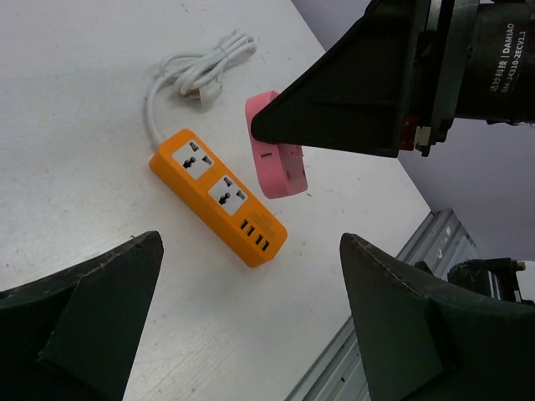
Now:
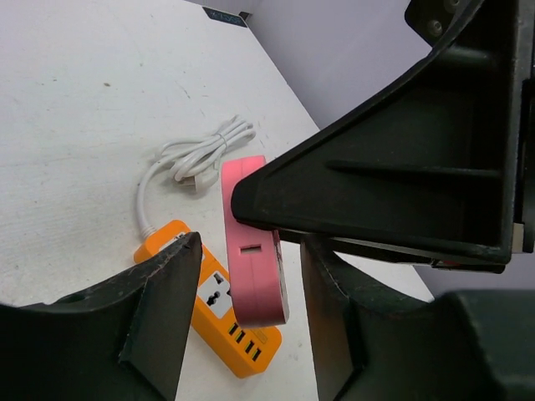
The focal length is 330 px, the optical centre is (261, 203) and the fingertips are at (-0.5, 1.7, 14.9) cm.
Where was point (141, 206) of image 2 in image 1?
[151, 119]
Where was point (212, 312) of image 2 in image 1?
[224, 210]
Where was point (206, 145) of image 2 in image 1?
[207, 59]
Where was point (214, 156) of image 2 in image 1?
[216, 69]
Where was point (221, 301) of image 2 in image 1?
[231, 201]
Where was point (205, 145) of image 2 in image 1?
[207, 59]
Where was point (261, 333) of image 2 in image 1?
[268, 229]
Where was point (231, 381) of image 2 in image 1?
[243, 269]
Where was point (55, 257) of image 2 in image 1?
[79, 163]
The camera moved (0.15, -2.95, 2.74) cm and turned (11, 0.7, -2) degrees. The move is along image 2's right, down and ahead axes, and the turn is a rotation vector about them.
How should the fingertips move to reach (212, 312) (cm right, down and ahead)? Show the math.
Match in image 1: (224, 210)
Lens distortion: small
Without the rotation = (224, 210) rotated by (-11, -0.7, 2) degrees = (218, 273)
Disparity in y = 273 − 312 = -39 px
Pixels from centre = 273 − 203 = 70 px
Depth = (focal length × move down − pixels from centre × move ahead) ÷ disparity = (330 × (-2.95) − 70 × 2.74) ÷ (-39) = (-973.5 − 191.8) ÷ (-39) = -1165.3 ÷ (-39) = 29.9 cm
Right of the camera = (x − centre x) × depth ÷ focal length = (212 − 261) × 29.9 ÷ 330 = -4.4 cm
Down from the camera = (y − centre y) × depth ÷ focal length = (312 − 203) × 29.9 ÷ 330 = 9.9 cm
Offset = (right, down, depth) − fingertips = (-4.4, 9.9, 29.9) − (-0.5, 1.7, 14.9) = (-3.9, 8.2, 15.0) cm
Between the fingers? no
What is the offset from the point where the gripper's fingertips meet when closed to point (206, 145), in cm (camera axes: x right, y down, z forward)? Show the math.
Match in image 1: (207, 59)
Lens distortion: small, but the point shifts too little to triangulate reliably
Depth ≈ 39.3 cm
Right of the camera = (x − centre x) × depth ÷ focal length = (206 − 261) × 39.3 ÷ 330 = -6.5 cm
Down from the camera = (y − centre y) × depth ÷ focal length = (145 − 203) × 39.3 ÷ 330 = -6.9 cm
Offset = (right, down, depth) − fingertips = (-6.5, -6.9, 39.3) − (-0.5, 1.7, 14.9) = (-6.0, -8.6, 24.4) cm
Between the fingers? no
